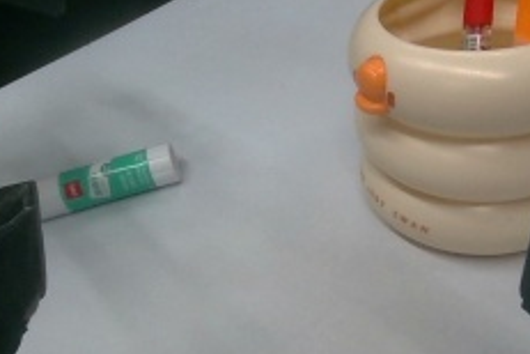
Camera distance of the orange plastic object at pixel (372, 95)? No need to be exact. Approximately 7 in
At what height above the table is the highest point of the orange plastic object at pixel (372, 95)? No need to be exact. Approximately 4 in
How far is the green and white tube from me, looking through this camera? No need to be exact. Approximately 12 in
